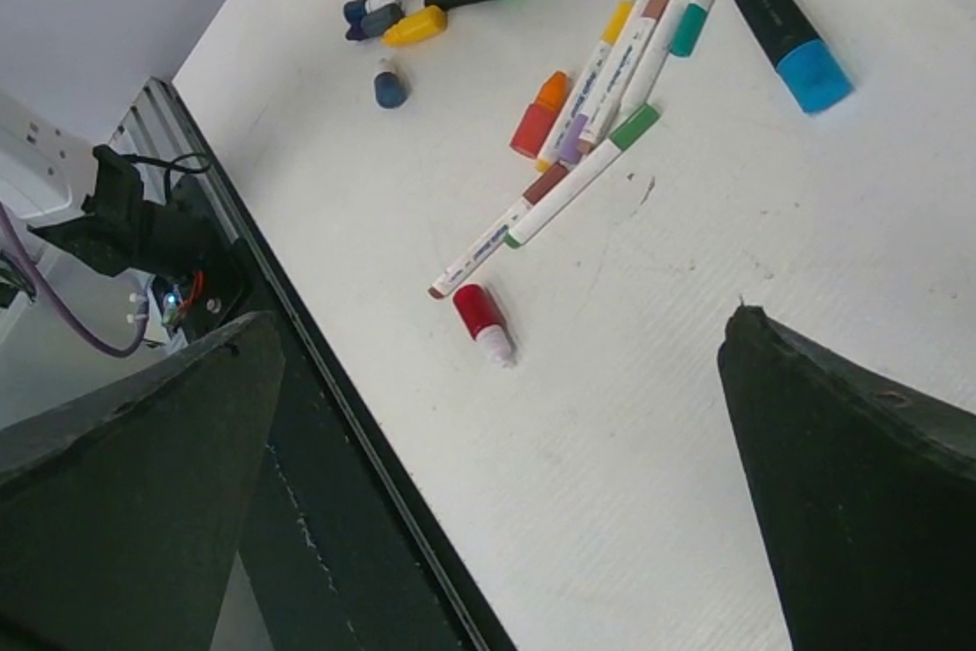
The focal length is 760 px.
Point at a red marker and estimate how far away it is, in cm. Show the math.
Location: (481, 318)
Endpoints: (465, 287), (507, 365)
Apparent size = sqrt((507 - 465)**2 + (365 - 287)**2) = 89 px
Real size ~ 5.7 cm
Distance = focal length * real size / apparent size = 760 * 5.7 / 89 = 48.7 cm
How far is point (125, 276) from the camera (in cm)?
78.7
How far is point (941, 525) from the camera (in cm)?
7.5
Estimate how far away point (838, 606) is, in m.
0.10
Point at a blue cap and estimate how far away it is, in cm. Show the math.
Location: (813, 76)
Endpoints: (796, 50), (832, 104)
Apparent size = sqrt((832 - 796)**2 + (104 - 50)**2) = 65 px
Real size ~ 3.4 cm
Distance = focal length * real size / apparent size = 760 * 3.4 / 65 = 39.8 cm
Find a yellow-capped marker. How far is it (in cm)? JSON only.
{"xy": [420, 27], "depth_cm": 59.7}
